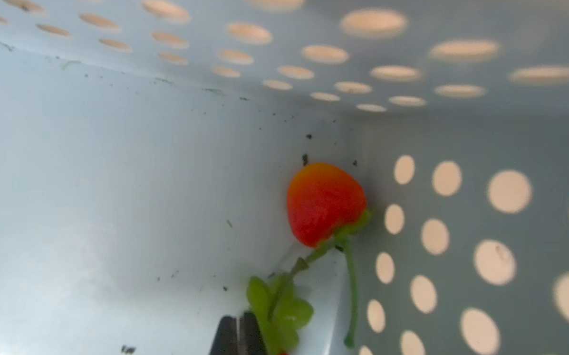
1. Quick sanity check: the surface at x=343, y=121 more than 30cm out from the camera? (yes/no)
No.
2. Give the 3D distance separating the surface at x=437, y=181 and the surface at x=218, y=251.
7.0cm.
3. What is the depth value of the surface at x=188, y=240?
10.8cm.
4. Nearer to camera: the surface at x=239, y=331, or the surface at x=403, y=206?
The surface at x=239, y=331.
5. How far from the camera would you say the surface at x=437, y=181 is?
10.1cm.
